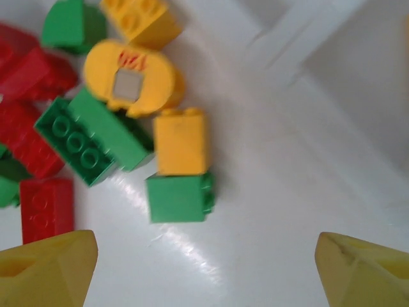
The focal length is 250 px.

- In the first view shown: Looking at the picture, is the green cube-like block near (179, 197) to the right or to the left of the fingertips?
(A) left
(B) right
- A
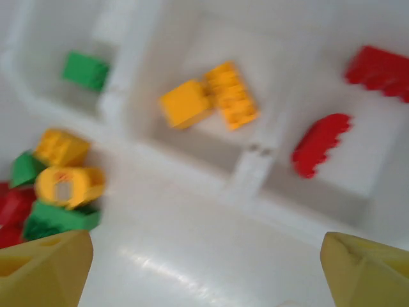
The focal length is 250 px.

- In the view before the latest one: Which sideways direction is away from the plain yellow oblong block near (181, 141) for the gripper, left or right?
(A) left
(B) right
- B
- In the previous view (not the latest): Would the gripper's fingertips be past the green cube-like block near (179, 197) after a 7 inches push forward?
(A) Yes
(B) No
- A
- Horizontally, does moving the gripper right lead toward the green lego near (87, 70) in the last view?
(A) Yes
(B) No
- B
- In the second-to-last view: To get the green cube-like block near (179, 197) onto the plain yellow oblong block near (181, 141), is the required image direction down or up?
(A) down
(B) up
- B
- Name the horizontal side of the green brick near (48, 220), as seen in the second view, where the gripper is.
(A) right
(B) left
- A
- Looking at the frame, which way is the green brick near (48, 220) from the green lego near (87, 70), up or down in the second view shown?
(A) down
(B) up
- A
